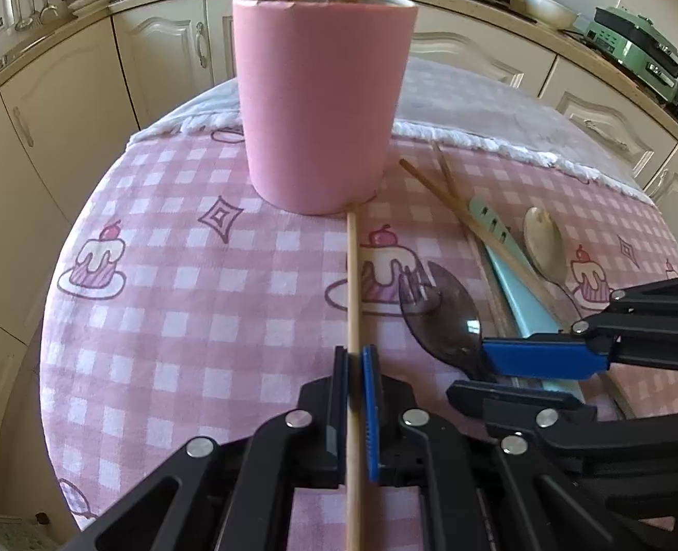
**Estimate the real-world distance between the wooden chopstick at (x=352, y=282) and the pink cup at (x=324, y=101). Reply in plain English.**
That's roughly 3.1 in.

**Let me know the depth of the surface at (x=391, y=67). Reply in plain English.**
That's 4.4 in.

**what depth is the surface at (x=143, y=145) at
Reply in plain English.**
Around 7.7 in.

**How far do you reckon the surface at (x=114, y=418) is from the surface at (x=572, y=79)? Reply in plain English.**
It comes to 32.1 in.

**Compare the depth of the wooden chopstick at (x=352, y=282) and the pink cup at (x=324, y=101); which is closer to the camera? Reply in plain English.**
The pink cup, by the look of it.

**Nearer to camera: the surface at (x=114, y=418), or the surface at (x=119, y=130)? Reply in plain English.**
The surface at (x=114, y=418) is closest.

